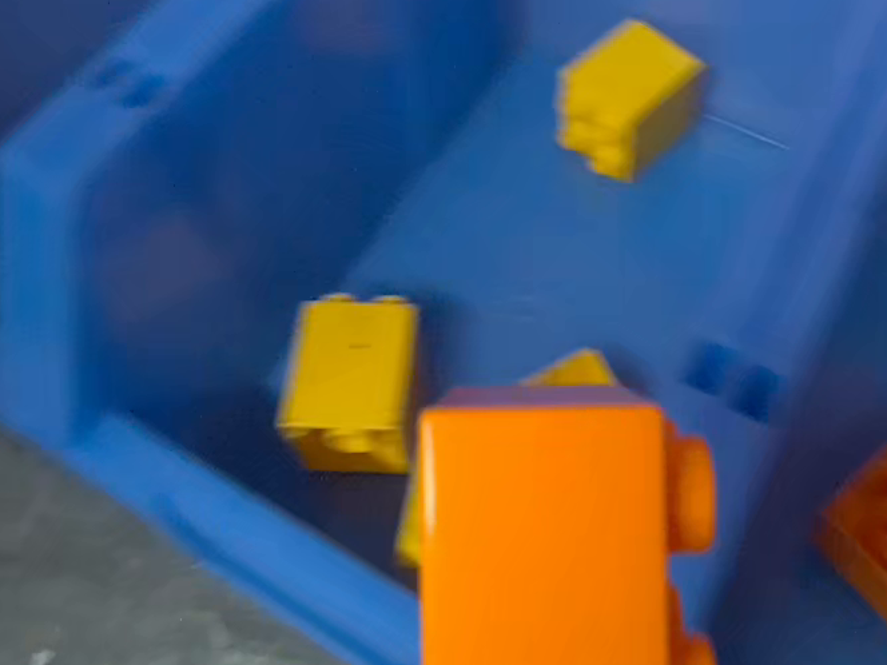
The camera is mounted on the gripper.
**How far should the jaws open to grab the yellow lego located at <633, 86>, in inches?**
~2.0 in.

